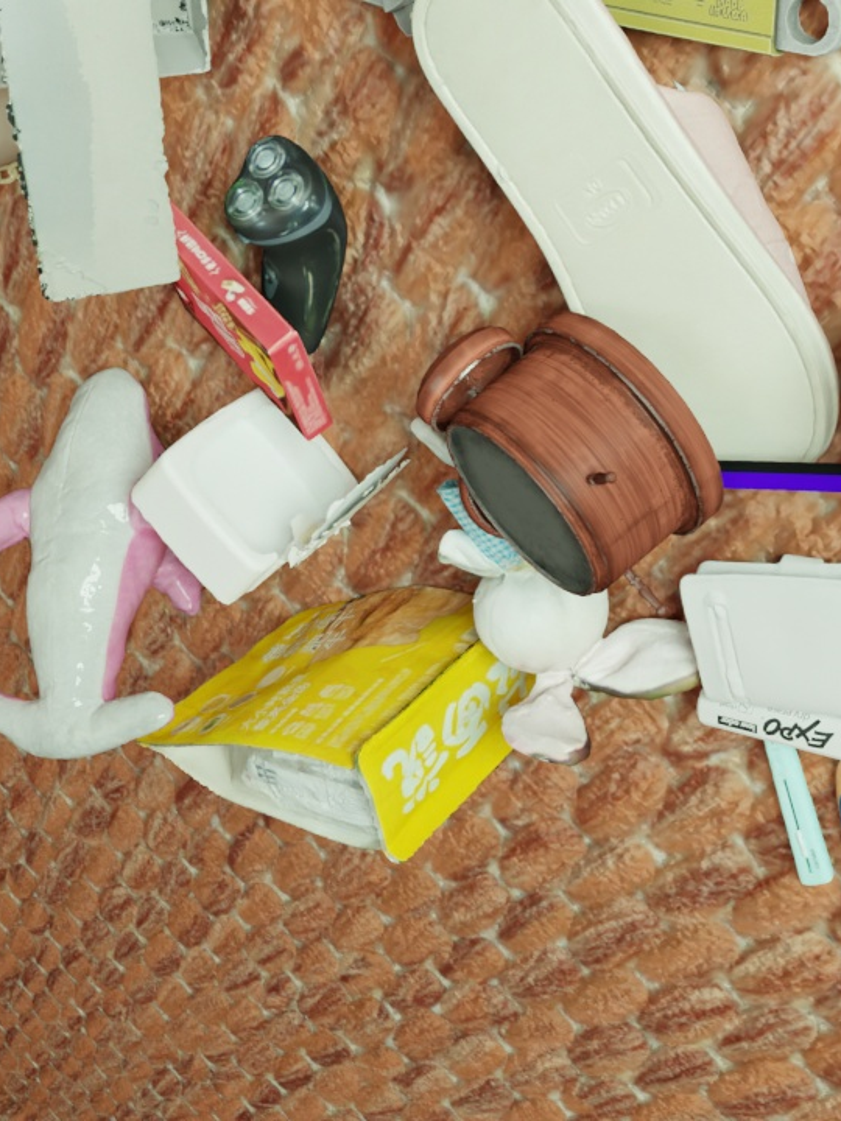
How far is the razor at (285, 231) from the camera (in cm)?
76.8
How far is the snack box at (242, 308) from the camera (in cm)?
80.6
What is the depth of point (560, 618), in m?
0.719
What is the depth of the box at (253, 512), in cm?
83.6
